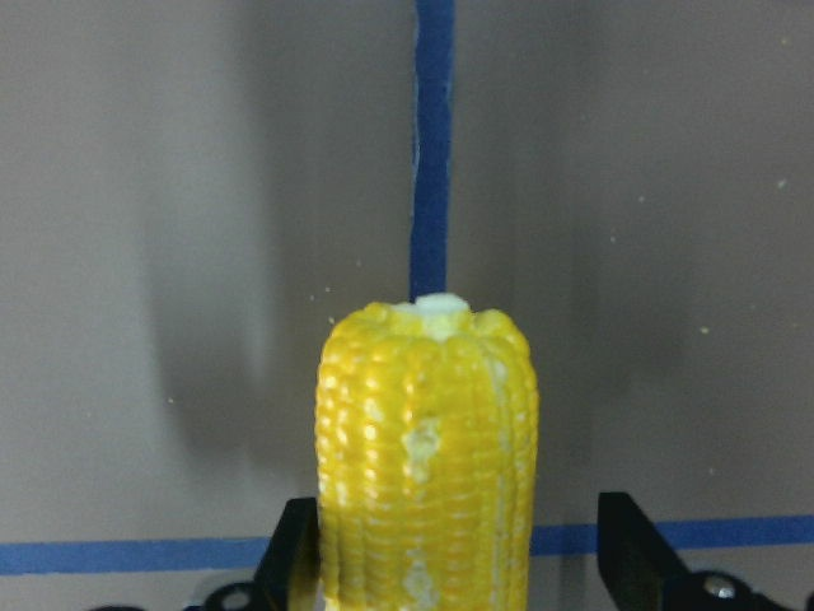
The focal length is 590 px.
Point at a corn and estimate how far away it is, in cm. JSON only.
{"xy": [427, 400], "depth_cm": 11.7}
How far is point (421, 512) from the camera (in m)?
0.121
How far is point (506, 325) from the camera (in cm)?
13.1
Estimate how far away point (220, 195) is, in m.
0.153
